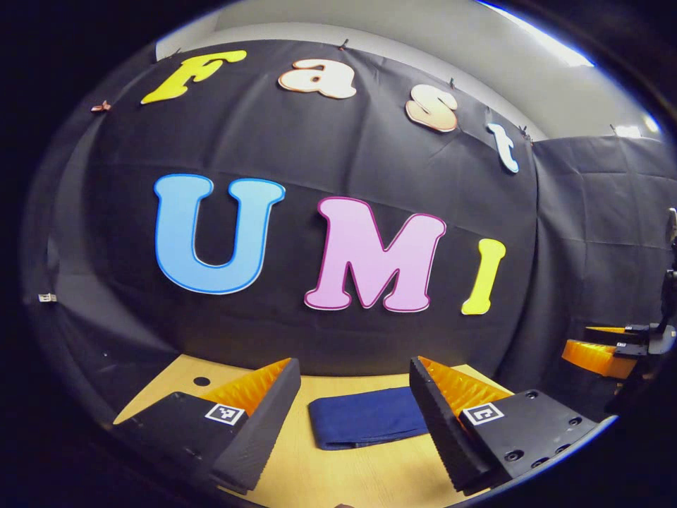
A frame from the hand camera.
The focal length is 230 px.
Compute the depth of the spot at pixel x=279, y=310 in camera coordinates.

56.3 centimetres.

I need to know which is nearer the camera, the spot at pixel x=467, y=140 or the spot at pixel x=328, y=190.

The spot at pixel x=328, y=190.

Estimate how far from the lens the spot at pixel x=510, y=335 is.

75.1 centimetres.

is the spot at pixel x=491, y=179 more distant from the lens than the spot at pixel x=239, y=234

Yes.

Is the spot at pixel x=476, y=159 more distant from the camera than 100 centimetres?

No.

